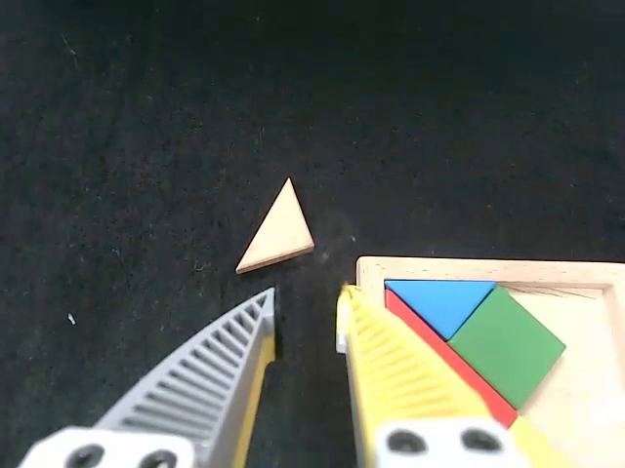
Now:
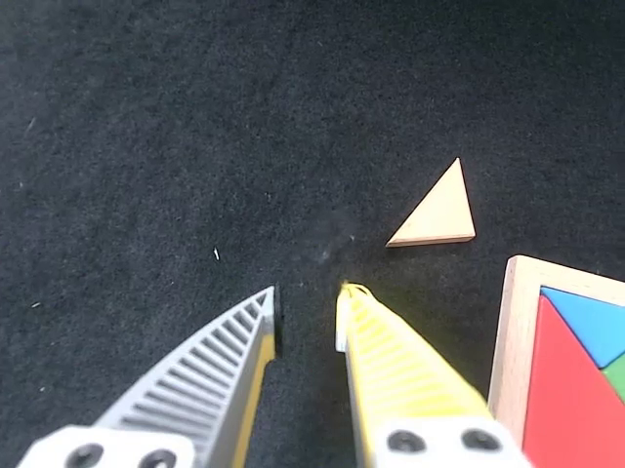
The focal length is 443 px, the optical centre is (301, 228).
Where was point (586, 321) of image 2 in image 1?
[425, 300]
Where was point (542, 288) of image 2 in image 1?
[386, 281]
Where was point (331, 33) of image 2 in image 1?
[158, 85]
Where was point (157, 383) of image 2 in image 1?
on the gripper
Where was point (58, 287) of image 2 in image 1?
out of view
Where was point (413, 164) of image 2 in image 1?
[253, 191]
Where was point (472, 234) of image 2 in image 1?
[311, 245]
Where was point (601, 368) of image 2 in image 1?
[446, 340]
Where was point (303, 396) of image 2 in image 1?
hidden
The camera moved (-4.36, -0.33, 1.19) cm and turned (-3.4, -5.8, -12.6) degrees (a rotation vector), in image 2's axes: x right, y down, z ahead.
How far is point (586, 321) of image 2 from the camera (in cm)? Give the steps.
Match in image 1: (425, 300)
Lens distortion: small
Corrected for the turn = (425, 300) rotated by (3.4, 5.8, 12.6) degrees = (457, 306)
Shift in x = 457 − 586 = -129 px
Pixels from centre = 457 − 301 = 156 px
Depth = (focal length × move right − pixels from centre × move ahead) / shift = (443 × (-4.36) − 156 × 1.19) / (-129) = (-1931.48 − 185.64) / (-129) = -2117.12 / (-129) = 16.4 cm
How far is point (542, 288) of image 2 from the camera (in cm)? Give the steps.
Match in image 1: (386, 281)
Lens distortion: small
Corrected for the turn = (386, 281) rotated by (3.4, 5.8, 12.6) degrees = (421, 278)
Shift in x = 421 − 542 = -121 px
Pixels from centre = 421 − 301 = 120 px
Depth = (focal length × move right − pixels from centre × move ahead) / shift = (443 × (-4.36) − 120 × 1.19) / (-121) = (-1931.48 − 142.8) / (-121) = -2074.28 / (-121) = 17.1 cm
